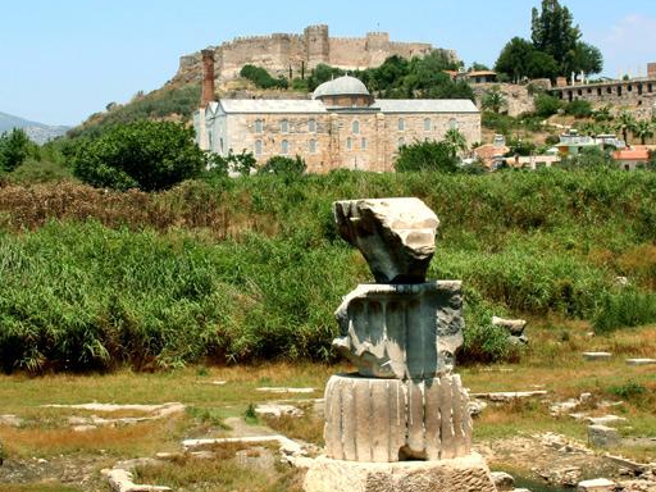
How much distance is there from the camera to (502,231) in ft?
122

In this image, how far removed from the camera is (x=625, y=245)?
1419 inches

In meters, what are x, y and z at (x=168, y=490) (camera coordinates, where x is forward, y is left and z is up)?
(14.46, 1.81, -2.76)

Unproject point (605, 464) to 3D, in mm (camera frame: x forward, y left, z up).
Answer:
(15763, -3406, -2681)

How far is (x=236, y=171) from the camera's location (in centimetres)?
7209

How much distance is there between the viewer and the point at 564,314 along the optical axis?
29.4 m

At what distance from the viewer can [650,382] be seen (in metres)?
20.7

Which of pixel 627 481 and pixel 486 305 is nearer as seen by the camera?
pixel 627 481

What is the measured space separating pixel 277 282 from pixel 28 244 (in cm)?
592

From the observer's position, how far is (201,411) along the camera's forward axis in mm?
18698

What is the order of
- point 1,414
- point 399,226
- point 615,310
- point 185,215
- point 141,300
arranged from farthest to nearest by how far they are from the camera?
point 185,215 → point 615,310 → point 141,300 → point 1,414 → point 399,226

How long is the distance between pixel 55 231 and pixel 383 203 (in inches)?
915

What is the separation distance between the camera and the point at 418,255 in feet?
25.1

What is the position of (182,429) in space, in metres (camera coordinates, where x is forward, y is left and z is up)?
(17.57, 2.00, -2.53)

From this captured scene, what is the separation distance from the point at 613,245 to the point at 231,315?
595 inches

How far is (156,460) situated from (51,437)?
82.1 inches

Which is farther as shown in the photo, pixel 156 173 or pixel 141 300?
pixel 156 173

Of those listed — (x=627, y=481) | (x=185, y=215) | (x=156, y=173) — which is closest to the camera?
(x=627, y=481)

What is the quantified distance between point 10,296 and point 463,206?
1856 centimetres

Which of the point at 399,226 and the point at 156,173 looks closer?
the point at 399,226

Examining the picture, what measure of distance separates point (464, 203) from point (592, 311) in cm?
978

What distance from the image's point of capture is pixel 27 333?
74.6 feet

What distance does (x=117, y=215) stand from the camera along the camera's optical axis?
36.7 m
